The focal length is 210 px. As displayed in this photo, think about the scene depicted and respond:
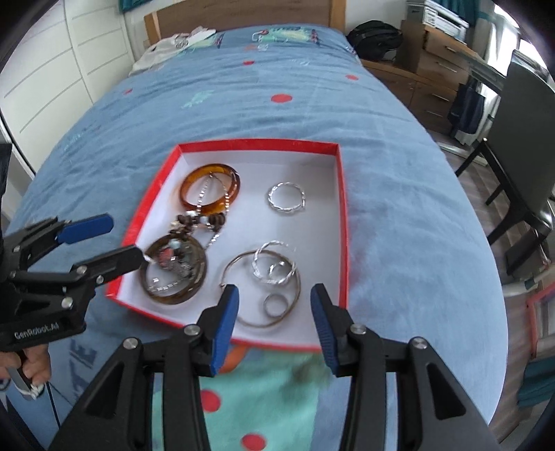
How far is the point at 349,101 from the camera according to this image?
36.4 cm

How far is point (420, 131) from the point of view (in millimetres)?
327

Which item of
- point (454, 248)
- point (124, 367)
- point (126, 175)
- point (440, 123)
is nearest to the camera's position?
point (124, 367)

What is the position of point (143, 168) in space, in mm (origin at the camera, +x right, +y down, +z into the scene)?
(-204, -101, 274)

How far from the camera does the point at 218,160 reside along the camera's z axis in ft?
0.845

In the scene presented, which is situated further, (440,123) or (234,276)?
(440,123)

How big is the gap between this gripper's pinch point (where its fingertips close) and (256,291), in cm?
5.5

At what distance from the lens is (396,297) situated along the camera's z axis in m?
0.160

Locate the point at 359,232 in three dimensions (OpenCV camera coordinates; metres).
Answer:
(0.082, -0.001, 0.194)

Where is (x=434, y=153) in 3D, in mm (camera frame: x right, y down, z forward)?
(291, -146, 285)

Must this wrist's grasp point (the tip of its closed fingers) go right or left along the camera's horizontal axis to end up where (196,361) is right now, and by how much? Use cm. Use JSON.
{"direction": "left", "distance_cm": 3.0}

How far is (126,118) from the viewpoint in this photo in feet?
1.342

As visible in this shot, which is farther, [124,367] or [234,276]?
[234,276]

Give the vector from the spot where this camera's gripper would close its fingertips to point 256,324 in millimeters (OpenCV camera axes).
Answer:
(-16, 39, 35)

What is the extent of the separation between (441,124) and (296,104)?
1.618 metres

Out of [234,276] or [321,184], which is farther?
[321,184]

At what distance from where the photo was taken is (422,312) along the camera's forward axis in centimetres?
14.9

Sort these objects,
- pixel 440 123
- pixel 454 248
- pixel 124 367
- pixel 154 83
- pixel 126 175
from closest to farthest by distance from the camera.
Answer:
pixel 124 367 → pixel 454 248 → pixel 126 175 → pixel 154 83 → pixel 440 123

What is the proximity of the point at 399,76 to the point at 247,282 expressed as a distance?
1590 millimetres

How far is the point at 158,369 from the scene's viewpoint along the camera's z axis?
2.46 inches

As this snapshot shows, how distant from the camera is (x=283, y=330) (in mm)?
160

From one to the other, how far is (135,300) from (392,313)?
24.5 cm

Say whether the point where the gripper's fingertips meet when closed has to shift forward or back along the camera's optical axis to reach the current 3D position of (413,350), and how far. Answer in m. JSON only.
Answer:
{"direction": "back", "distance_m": 0.069}

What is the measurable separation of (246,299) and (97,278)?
121 millimetres

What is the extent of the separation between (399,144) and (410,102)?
54.52 inches

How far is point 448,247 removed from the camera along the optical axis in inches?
7.13

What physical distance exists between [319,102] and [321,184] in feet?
0.773
